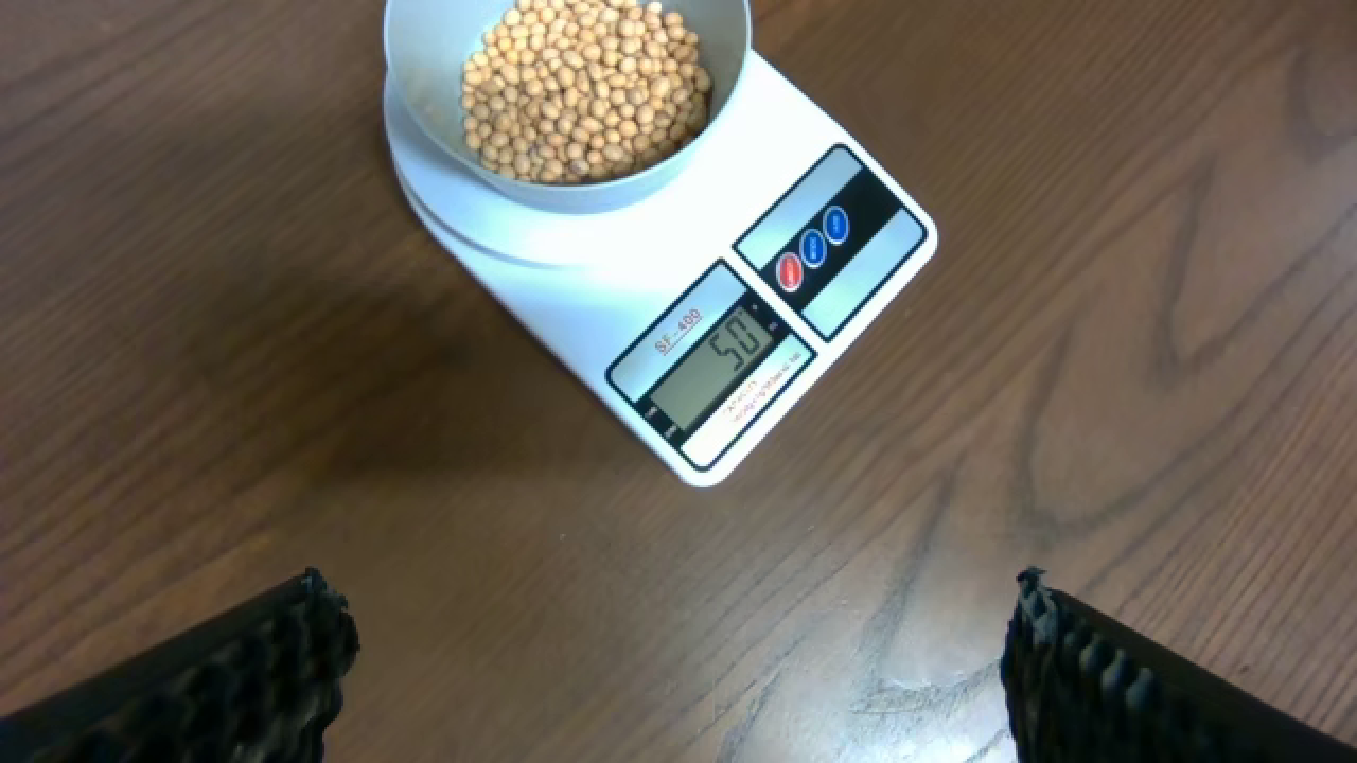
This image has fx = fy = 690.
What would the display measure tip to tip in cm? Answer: 5.1
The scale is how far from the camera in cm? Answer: 27.2
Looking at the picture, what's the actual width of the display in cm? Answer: 2.0
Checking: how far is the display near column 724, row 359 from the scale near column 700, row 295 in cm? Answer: 2.7
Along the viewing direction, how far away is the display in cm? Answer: 27.1
